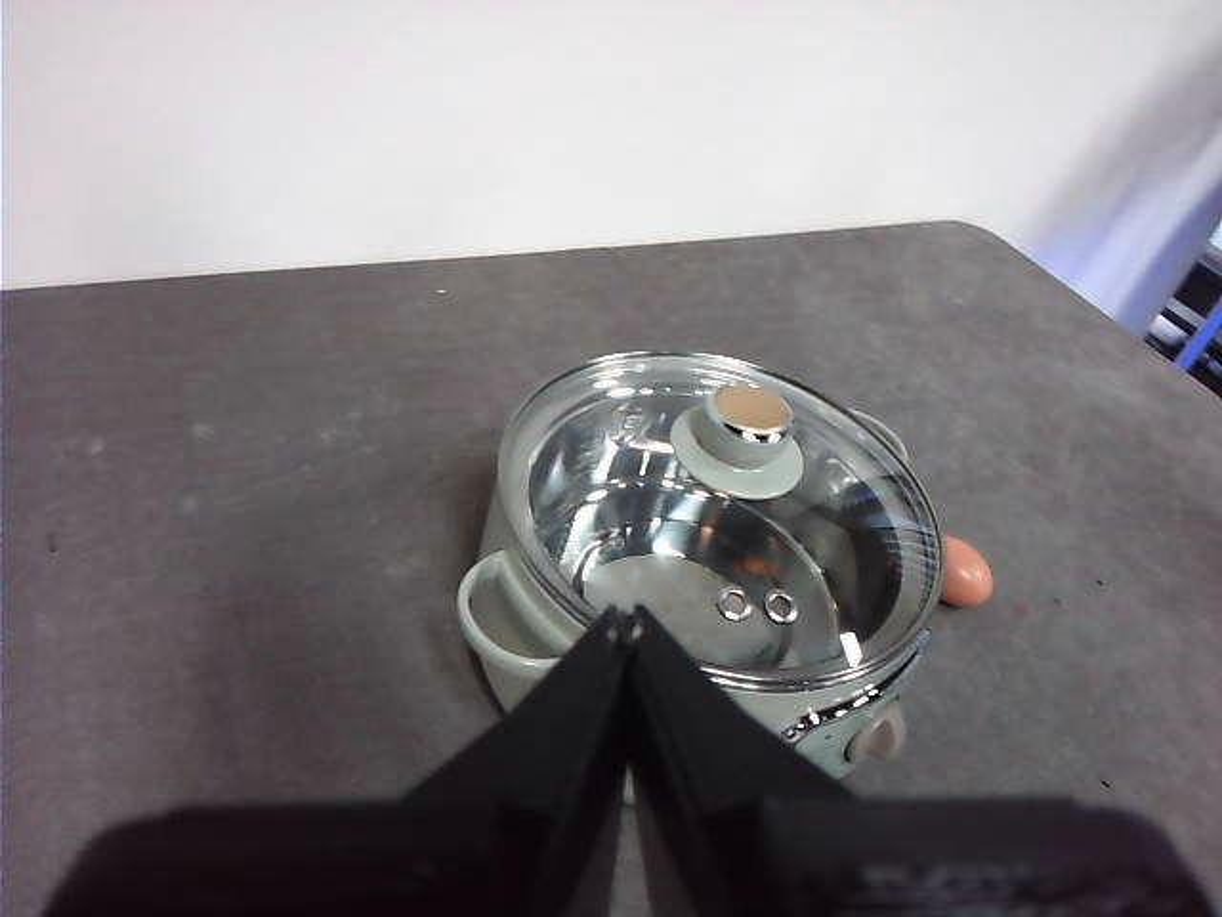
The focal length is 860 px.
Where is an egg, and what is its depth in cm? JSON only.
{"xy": [969, 577], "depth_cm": 60.1}
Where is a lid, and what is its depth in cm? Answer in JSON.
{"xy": [631, 511], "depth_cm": 55.2}
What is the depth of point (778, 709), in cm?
37.9
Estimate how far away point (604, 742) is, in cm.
10.2
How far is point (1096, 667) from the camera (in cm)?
60.1
